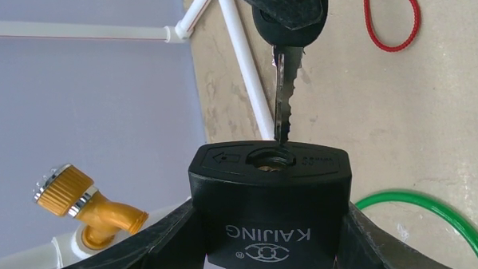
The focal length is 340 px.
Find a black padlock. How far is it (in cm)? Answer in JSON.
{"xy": [269, 187], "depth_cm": 10.9}
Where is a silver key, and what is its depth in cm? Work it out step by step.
Pixel: (288, 54)
Edges: (288, 46), (288, 134)
Size in the image = 134 − 46 = 88 px
Actual size ≈ 3.2 cm
Depth = focal length × actual size ÷ size in the image = 340 × 3.2 ÷ 88 = 12.4 cm
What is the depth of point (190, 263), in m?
0.112
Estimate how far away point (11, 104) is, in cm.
55.9
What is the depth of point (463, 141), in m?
0.344
